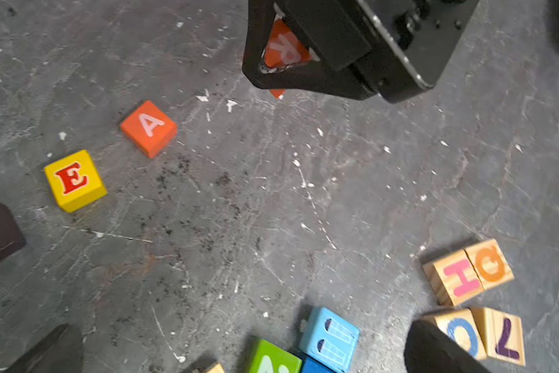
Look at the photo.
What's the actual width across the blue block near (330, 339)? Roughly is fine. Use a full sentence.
The true width of the blue block near (330, 339) is 3 cm.
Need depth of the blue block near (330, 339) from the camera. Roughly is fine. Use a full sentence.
The blue block near (330, 339) sits 21 cm from the camera.
